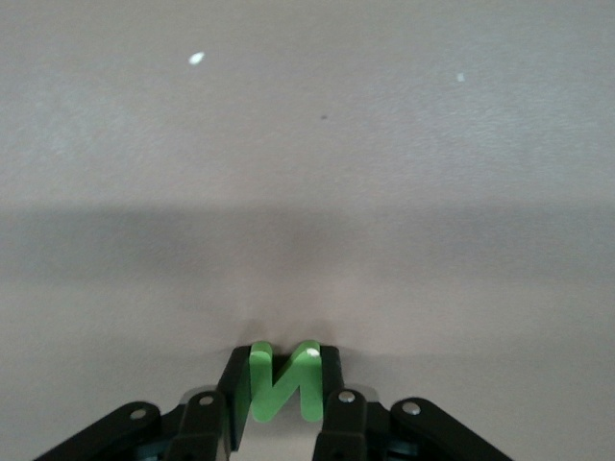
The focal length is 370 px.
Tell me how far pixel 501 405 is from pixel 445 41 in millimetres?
153

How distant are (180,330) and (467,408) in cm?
12.8

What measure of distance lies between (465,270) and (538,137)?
0.06 metres

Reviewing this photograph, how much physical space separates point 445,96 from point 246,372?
0.436ft

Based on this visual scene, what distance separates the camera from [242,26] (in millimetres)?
141

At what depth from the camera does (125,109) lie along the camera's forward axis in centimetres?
14.5

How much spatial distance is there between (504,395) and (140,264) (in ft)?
0.54

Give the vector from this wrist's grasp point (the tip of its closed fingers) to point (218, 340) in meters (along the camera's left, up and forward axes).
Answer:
(0.028, 0.014, -0.006)

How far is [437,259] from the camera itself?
152mm

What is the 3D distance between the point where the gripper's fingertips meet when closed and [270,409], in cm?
1.9

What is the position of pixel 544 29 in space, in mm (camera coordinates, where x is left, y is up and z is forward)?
(-89, 77, 140)

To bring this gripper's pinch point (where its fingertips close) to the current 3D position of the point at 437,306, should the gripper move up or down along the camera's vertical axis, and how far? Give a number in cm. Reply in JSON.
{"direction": "up", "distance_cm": 2.8}

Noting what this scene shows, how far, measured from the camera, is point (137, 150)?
147 mm

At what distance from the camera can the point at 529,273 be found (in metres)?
0.15

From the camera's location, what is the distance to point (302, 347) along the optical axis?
0.15m

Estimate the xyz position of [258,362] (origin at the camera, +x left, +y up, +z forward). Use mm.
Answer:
(20, -52, 149)

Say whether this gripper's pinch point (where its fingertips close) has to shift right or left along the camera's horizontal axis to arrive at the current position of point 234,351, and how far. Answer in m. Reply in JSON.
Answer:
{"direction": "left", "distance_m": 0.020}

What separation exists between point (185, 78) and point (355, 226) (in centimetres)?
8.8

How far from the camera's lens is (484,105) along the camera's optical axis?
0.472 ft

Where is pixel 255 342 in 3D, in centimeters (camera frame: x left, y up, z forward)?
(2.3, -4.7, 15.7)

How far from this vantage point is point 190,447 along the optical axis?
0.09 m

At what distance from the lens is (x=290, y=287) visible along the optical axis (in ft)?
0.51
